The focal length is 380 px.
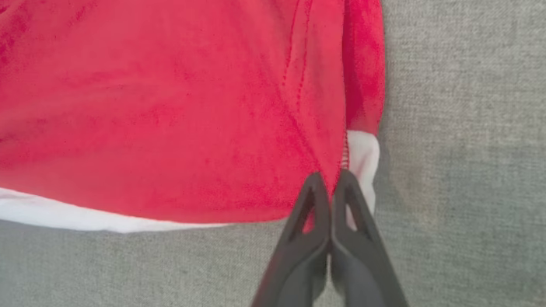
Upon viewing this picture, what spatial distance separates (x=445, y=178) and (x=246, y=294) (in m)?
0.096

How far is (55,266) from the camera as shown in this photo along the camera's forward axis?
24.8cm

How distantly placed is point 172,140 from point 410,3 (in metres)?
0.117

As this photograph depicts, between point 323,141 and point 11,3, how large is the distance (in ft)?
0.762

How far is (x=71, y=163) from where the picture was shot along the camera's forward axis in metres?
0.204

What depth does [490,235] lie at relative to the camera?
116mm

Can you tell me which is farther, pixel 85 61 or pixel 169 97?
pixel 85 61

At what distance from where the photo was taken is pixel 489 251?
11.6cm

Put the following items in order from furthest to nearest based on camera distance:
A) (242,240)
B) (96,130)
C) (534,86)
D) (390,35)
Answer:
(96,130) → (242,240) → (390,35) → (534,86)

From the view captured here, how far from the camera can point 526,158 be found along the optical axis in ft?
0.365

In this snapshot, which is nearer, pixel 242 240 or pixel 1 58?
pixel 242 240

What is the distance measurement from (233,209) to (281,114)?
0.143ft

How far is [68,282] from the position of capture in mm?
241

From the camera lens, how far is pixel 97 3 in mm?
214

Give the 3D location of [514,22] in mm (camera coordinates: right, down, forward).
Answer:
(79, -43, 116)

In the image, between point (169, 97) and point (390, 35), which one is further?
point (169, 97)

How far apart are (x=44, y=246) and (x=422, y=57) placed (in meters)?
0.246

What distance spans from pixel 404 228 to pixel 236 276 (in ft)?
0.253

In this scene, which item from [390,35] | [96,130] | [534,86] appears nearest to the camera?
[534,86]

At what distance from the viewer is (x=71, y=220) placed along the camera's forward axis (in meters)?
0.198

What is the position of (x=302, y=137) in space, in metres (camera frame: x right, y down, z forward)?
(0.011, -0.006, 0.144)

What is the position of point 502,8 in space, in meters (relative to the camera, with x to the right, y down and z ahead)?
(0.077, -0.049, 0.118)

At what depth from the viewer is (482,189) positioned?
0.118m
